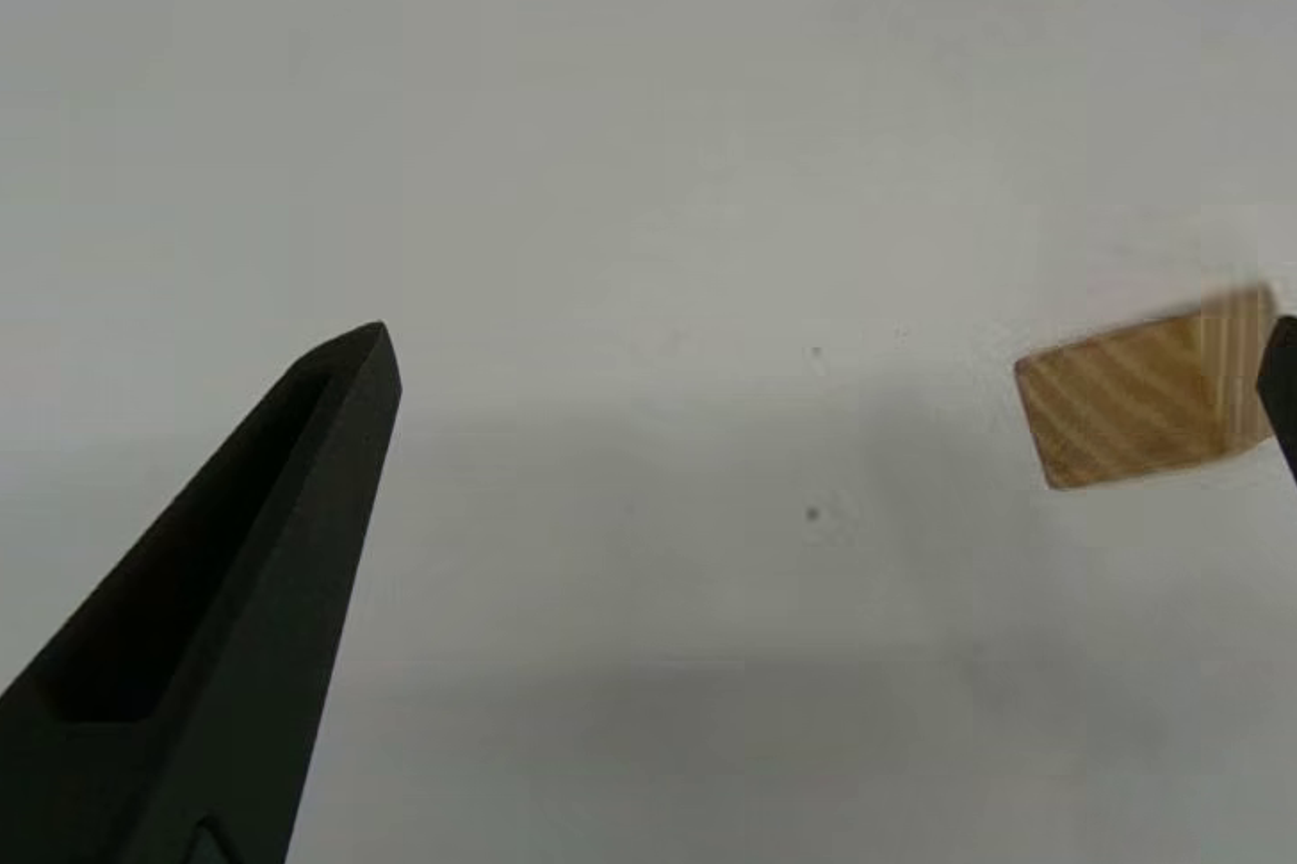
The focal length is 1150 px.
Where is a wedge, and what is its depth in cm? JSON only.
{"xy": [1146, 396], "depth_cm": 20.2}
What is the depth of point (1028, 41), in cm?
20.8
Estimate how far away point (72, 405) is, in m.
0.212
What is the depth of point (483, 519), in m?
0.210
